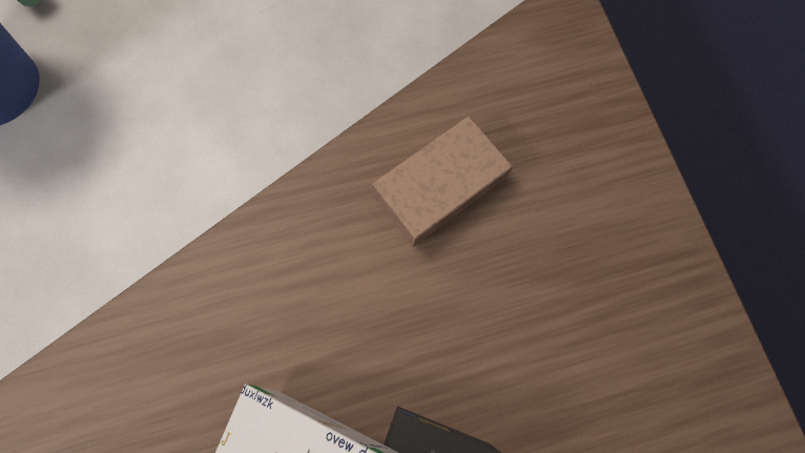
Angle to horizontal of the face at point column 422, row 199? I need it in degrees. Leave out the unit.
0
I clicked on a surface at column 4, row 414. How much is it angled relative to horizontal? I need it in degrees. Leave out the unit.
0
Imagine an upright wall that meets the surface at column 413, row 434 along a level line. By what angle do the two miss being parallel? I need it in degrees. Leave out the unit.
90
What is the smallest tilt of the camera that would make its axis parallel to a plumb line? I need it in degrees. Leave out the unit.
14
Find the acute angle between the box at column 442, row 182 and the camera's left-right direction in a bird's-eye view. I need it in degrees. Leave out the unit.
37
